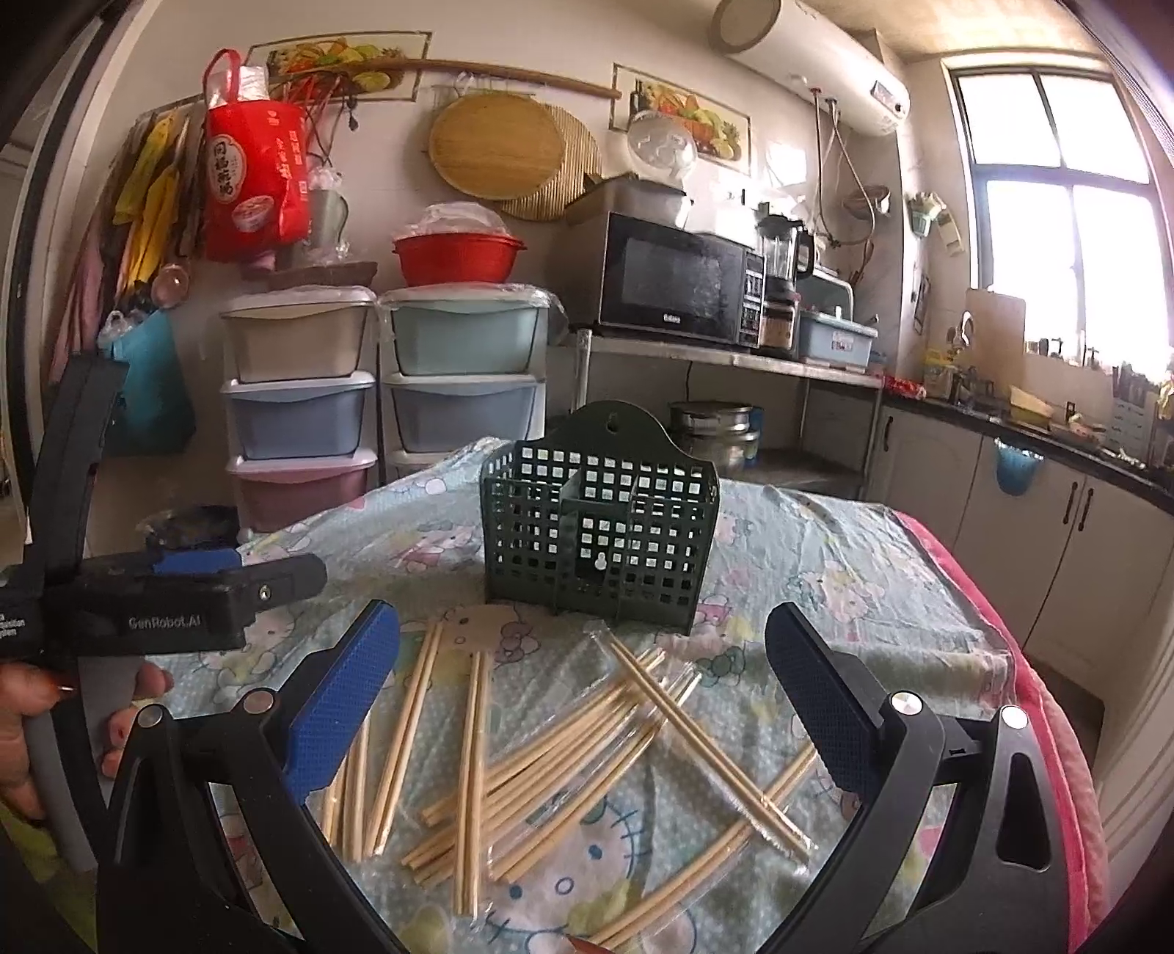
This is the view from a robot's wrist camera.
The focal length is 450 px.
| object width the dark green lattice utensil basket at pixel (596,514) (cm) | 17.4 |
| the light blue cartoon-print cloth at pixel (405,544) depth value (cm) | 43.6 |
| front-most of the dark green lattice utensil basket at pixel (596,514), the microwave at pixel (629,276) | dark green lattice utensil basket |
